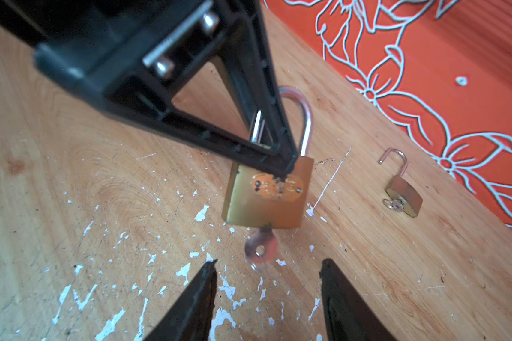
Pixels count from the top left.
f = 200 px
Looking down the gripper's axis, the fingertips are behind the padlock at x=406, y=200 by 201 mm.
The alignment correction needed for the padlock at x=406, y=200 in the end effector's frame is 231 mm right and 125 mm down.
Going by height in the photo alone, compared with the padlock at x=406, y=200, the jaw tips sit lower.
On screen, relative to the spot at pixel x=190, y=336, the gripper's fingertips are higher.
